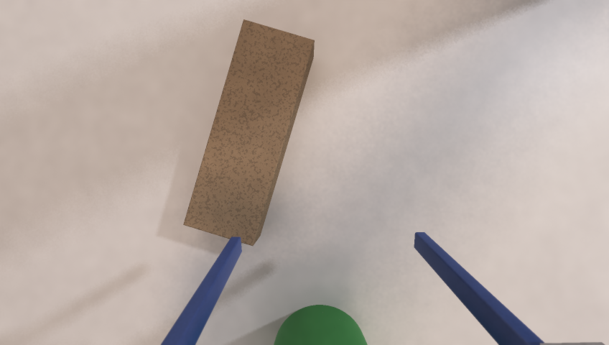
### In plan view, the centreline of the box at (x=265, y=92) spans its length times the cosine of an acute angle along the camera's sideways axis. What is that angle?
~73°

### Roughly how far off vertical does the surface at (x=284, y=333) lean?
~4°

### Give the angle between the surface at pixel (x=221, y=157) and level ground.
~0°

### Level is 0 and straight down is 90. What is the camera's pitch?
~89°

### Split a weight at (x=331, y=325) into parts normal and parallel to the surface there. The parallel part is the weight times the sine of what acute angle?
~88°

